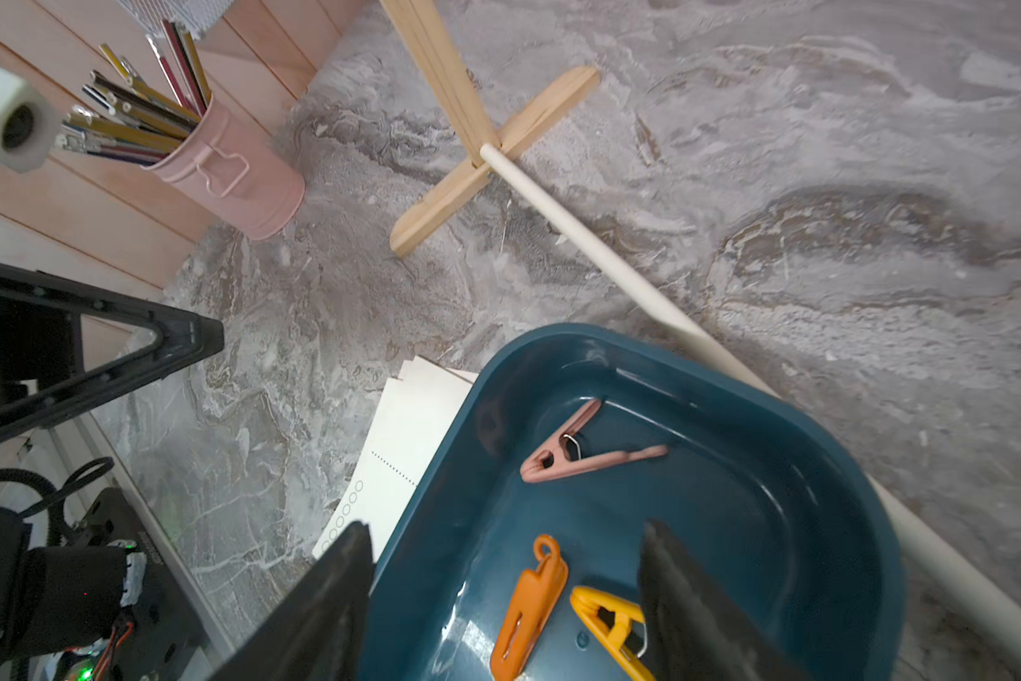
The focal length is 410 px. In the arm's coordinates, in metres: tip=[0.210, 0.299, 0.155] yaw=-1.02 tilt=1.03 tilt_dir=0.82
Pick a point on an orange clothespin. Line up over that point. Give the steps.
Orange clothespin: pixel (541, 583)
Spot straight below the gripper: (621, 550)
Error right in the picture ≈ -0.035 m
Error up in the picture ≈ -0.014 m
Picture right, in the arm's axes = (cos(yaw), sin(yaw)) = (cos(-1.02), sin(-1.02)) = (0.523, -0.852)
Picture up, in the arm's axes = (-sin(yaw), cos(yaw)) = (0.852, 0.523)
Move = error right * picture right + error up * picture up = -0.035 * (0.523, -0.852) + (-0.014) * (0.852, 0.523) = (-0.030, 0.022) m
New position = tip + move = (0.210, 0.299) + (-0.030, 0.022) = (0.180, 0.321) m
Distance to move = sqrt((-0.030)^2 + 0.022^2) = 0.037 m
Already lined up (within 0.02 m)? 0.037 >= 0.02, so no
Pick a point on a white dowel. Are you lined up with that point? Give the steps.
White dowel: pixel (986, 611)
Spot straight below the gripper: (621, 550)
Error right in the picture ≈ 0.128 m
Error up in the picture ≈ -0.017 m
Picture right, in the arm's axes = (cos(yaw), sin(yaw)) = (cos(-1.02), sin(-1.02)) = (0.523, -0.852)
Picture up, in the arm's axes = (-sin(yaw), cos(yaw)) = (0.852, 0.523)
Move = error right * picture right + error up * picture up = 0.128 * (0.523, -0.852) + (-0.017) * (0.852, 0.523) = (0.052, -0.118) m
New position = tip + move = (0.210, 0.299) + (0.052, -0.118) = (0.262, 0.181) m
Distance to move = sqrt(0.052^2 + (-0.118)^2) = 0.129 m
Lined up (within 0.02 m)? 0.129 >= 0.02, so no
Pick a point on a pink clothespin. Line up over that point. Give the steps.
Pink clothespin: pixel (549, 464)
Spot straight below the gripper: (621, 550)
Error right in the picture ≈ -0.035 m
Error up in the picture ≈ 0.042 m
Picture right, in the arm's axes = (cos(yaw), sin(yaw)) = (cos(-1.02), sin(-1.02)) = (0.523, -0.852)
Picture up, in the arm's axes = (-sin(yaw), cos(yaw)) = (0.852, 0.523)
Move = error right * picture right + error up * picture up = -0.035 * (0.523, -0.852) + 0.042 * (0.852, 0.523) = (0.017, 0.052) m
New position = tip + move = (0.210, 0.299) + (0.017, 0.052) = (0.227, 0.351) m
Distance to move = sqrt(0.017^2 + 0.052^2) = 0.055 m
Already lined up (within 0.02 m)? 0.055 >= 0.02, so no
